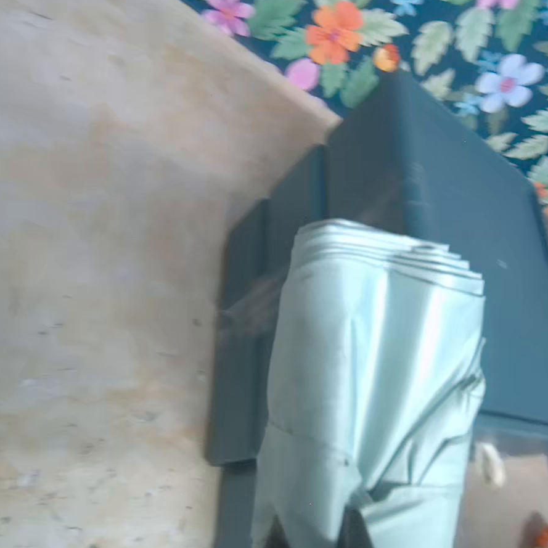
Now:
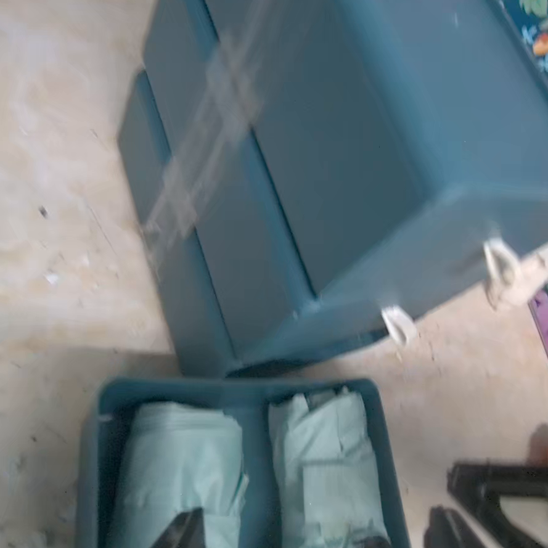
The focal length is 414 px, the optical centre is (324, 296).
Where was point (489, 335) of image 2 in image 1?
hidden
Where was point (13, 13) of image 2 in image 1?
[179, 145]
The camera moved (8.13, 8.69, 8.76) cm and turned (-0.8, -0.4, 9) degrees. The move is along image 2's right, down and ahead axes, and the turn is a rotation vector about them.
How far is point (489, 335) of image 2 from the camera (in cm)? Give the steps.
Match in image 1: hidden, so can't triangulate
Estimated depth ~ 53.6 cm
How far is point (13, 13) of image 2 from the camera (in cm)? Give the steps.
Match in image 1: (179, 145)
Lens distortion: small, but non-square pixels can throw off triangulation
Estimated depth ~ 32.3 cm
